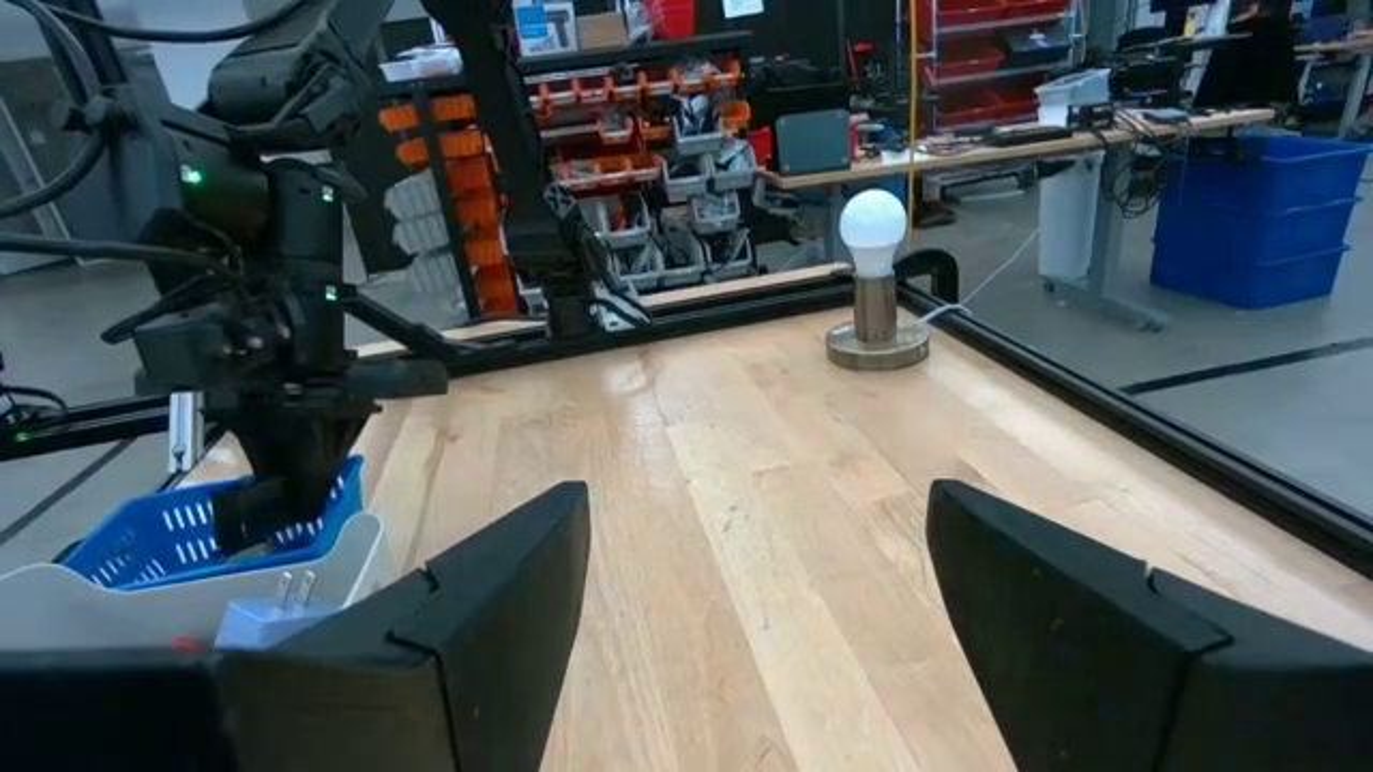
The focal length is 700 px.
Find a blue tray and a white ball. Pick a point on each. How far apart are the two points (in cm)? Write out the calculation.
Blue tray: pixel (151, 547), depth ≈ 46.9 cm
White ball: pixel (874, 213), depth ≈ 60.9 cm
Gap across the image ≈ 59.3 cm
Depth gap = 60.9 - 46.9 = 14.0 cm
Straight-line distance = √(gap across the image² + depth gap²) = √(59.3² + 14.0²) = 60.9 cm
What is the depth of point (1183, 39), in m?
3.223
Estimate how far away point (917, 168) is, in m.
2.325
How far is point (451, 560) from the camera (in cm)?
7.5
